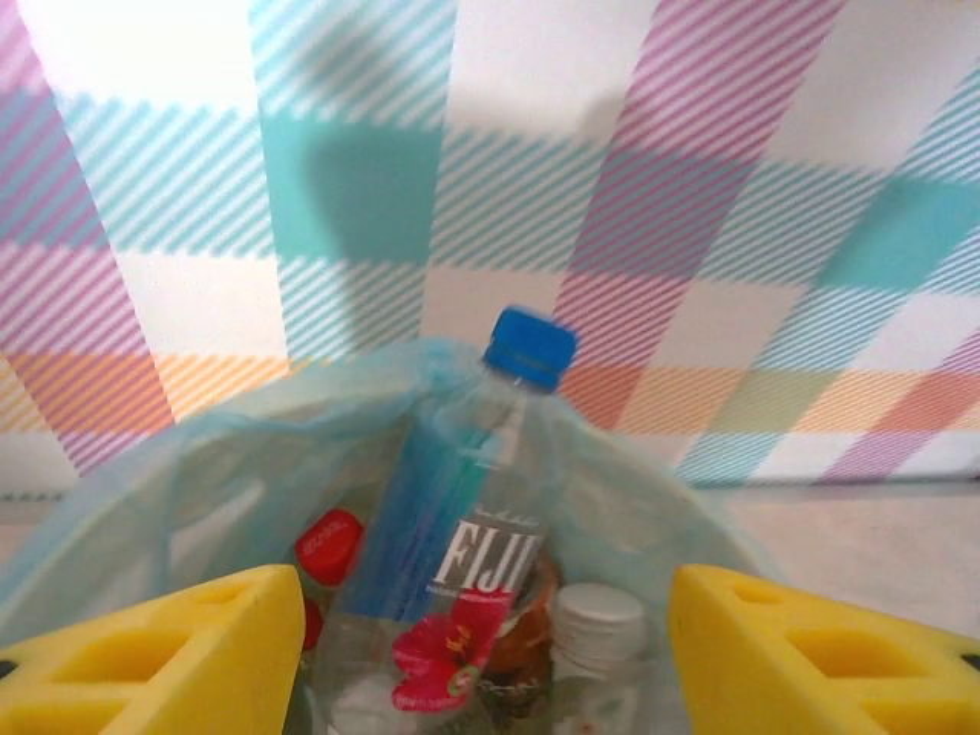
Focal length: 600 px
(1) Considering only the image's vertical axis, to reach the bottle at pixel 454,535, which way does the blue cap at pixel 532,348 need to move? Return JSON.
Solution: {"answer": "down"}
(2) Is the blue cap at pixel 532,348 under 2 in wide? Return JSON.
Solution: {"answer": true}
